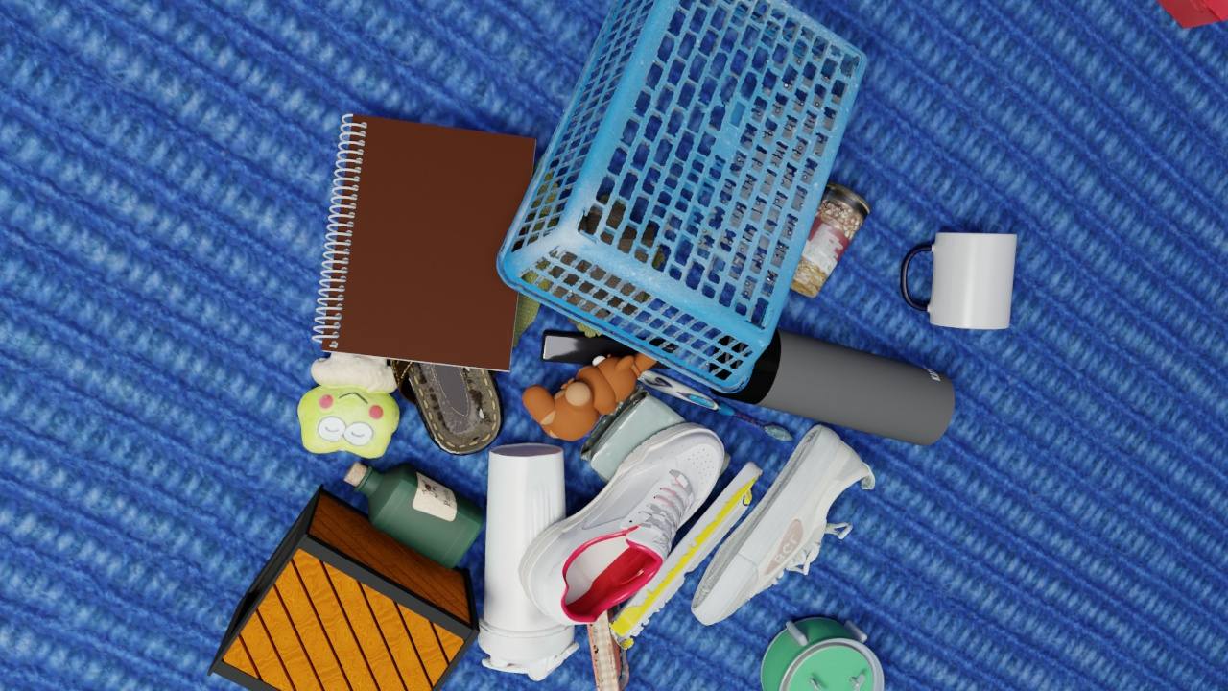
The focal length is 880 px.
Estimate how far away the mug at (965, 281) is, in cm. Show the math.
Edge pixels: (899, 281), (1013, 281)
True size parallel to the image plane ≈ 12.1 cm
Apparent size = 1013 - 899 = 114 px
Depth = focal length × true size / apparent size = 880 × 12.1 / 114 = 93.4 cm
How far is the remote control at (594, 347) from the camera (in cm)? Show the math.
Edge pixels: (541, 344), (638, 352)
True size parallel to the image plane ≈ 9.7 cm
Apparent size = √((638 - 541)² + (352 - 344)²) = 97 px
Depth = focal length × true size / apparent size = 880 × 9.7 / 97 = 88.0 cm
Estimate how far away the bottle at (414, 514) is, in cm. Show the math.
Edge pixels: (349, 469), (473, 542)
True size parallel to the image plane ≈ 13.8 cm
Apparent size = √((473 - 349)² + (542 - 469)²) = 144 px
Depth = focal length × true size / apparent size = 880 × 13.8 / 144 = 84.3 cm
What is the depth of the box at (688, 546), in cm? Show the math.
Edge pixels: (761, 470), (616, 638)
True size parallel to the image plane ≈ 21.9 cm
Apparent size = √((761 - 616)² + (638 - 470)²) = 222 px
Depth = focal length × true size / apparent size = 880 × 21.9 / 222 = 86.8 cm
